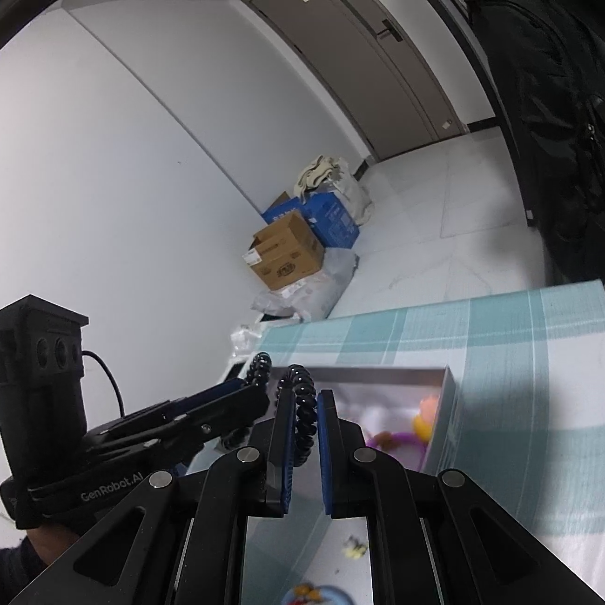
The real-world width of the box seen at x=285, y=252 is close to 290 mm.
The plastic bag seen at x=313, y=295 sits 1084 mm from the camera.
